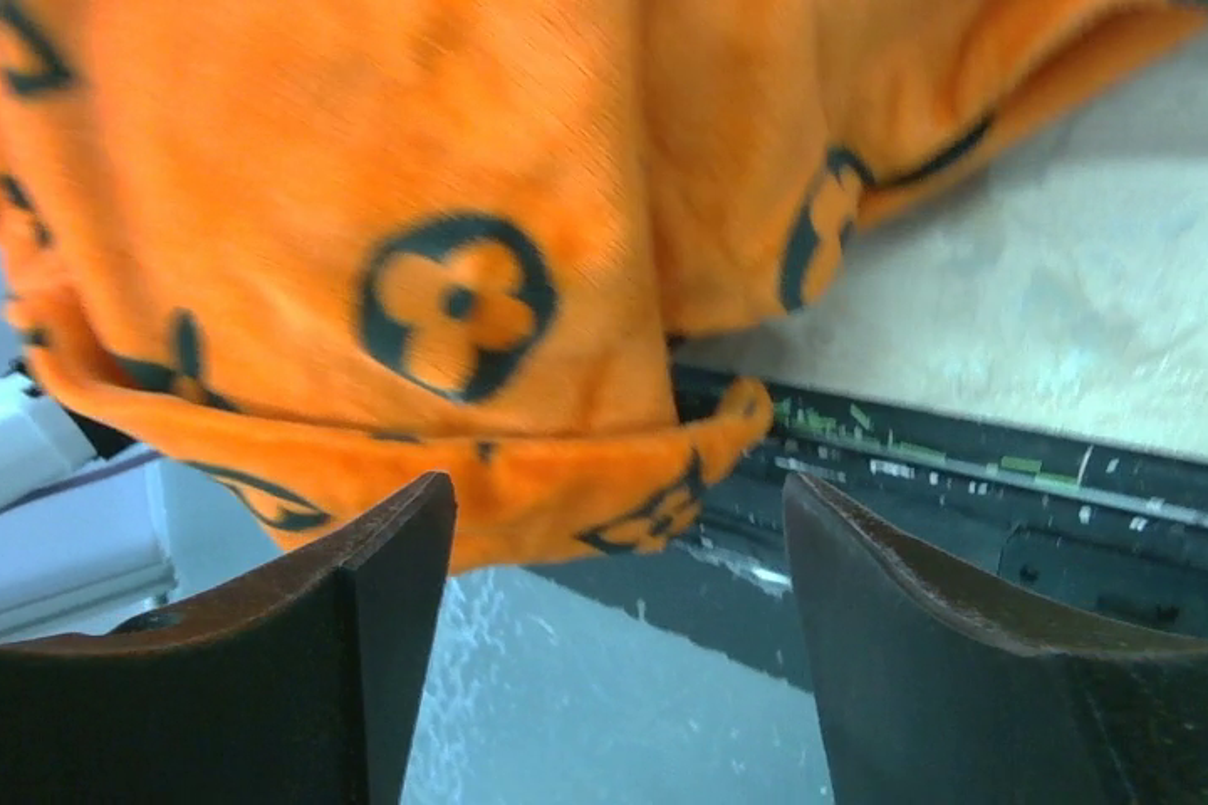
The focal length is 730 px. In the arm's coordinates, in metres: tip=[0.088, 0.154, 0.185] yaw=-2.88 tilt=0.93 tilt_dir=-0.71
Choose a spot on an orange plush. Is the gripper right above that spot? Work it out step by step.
Orange plush: pixel (368, 222)
Going straight down, the gripper lands at: (886, 391)
Error right in the image: about -0.068 m
Error up in the image: about 0.056 m
Image right, in the arm's axes = (cos(yaw), sin(yaw)) = (cos(-2.88), sin(-2.88)) = (-0.966, -0.259)
Image up, in the arm's axes = (-sin(yaw), cos(yaw)) = (0.259, -0.966)
Move = error right * image right + error up * image up = -0.068 * (-0.966, -0.259) + 0.056 * (0.259, -0.966) = (0.080, -0.036) m
Target = tip + move = (0.088, 0.154) + (0.080, -0.036) = (0.168, 0.118) m
Length of the move = sqrt(0.080^2 + (-0.036)^2) = 0.088 m
Lined up (within 0.02 m)? 0.088 >= 0.02, so no
